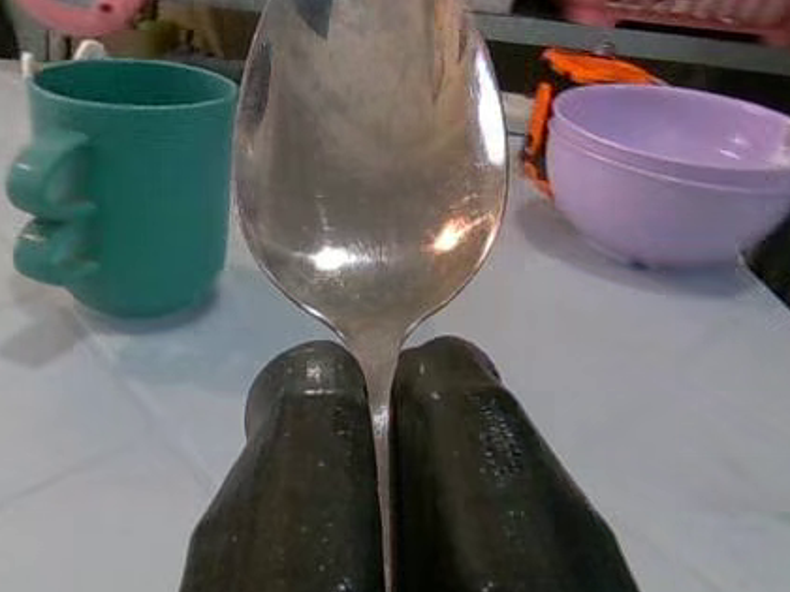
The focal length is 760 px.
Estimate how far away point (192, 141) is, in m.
0.28
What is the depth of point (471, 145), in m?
0.12
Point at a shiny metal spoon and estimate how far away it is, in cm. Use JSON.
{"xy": [371, 136], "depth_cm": 11.4}
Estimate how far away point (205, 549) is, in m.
0.07
